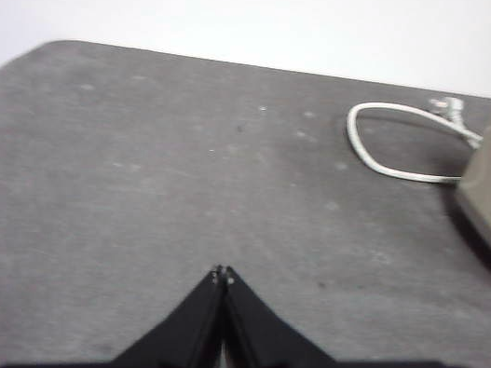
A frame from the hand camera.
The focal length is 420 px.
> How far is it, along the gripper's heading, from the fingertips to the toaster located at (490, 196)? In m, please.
0.210 m.
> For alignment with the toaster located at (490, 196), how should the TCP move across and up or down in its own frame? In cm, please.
Right by 21.9 cm, then down by 5.0 cm.
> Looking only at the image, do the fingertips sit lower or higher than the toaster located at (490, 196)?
Lower.
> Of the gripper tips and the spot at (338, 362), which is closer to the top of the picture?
The gripper tips.
